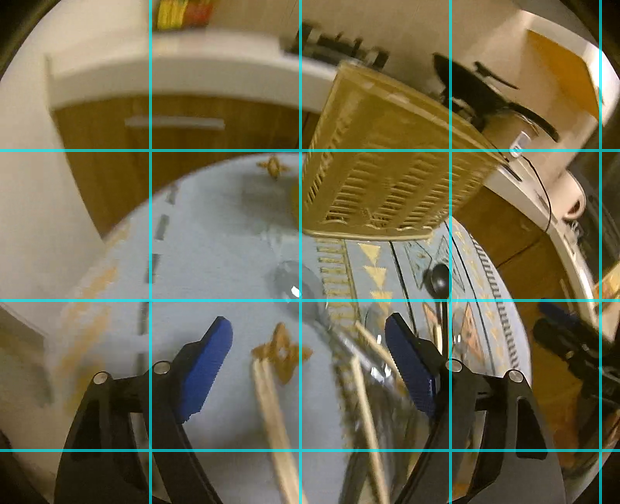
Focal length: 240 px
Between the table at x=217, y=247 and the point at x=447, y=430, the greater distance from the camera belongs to the table at x=217, y=247.
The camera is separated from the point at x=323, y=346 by 6.4 in.
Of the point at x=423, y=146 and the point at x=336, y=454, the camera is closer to the point at x=336, y=454.
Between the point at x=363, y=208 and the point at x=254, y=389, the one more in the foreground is the point at x=254, y=389.
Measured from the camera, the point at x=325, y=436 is 4.9 in away.
